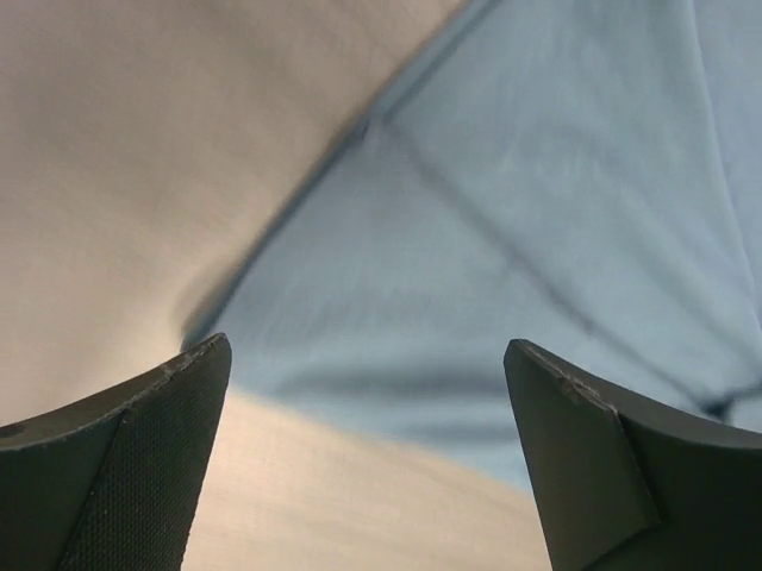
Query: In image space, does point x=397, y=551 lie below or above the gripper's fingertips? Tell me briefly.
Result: In the image, point x=397, y=551 is below the gripper's fingertips.
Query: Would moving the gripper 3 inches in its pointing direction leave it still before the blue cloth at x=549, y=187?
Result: Yes
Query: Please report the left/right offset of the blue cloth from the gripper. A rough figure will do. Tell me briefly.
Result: 3 inches to the right, more or less.
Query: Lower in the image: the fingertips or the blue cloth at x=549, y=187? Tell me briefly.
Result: The fingertips are lower in the image.
